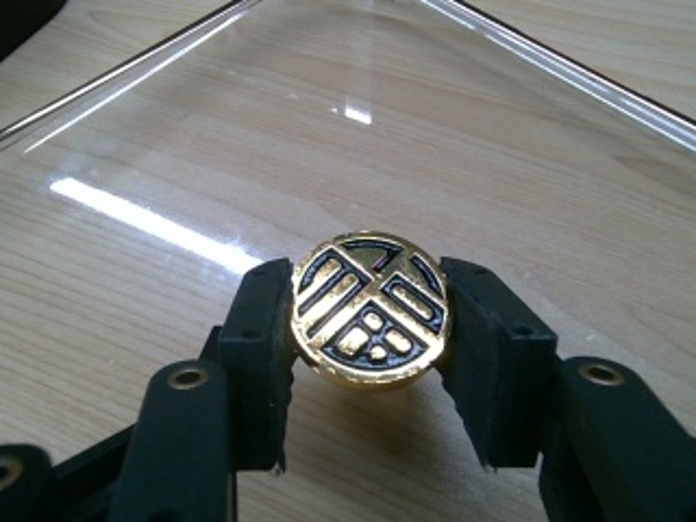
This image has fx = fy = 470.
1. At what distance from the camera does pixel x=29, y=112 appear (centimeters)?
Looks like 17.0 centimeters.
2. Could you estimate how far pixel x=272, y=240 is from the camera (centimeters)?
14.5 centimeters.
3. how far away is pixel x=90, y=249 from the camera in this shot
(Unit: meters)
Estimated at 0.141 meters.
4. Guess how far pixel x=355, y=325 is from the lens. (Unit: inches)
Close to 3.3 inches.
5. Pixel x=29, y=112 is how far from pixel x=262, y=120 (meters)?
Close to 0.088 meters.
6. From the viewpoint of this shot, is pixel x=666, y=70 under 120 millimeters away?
No.
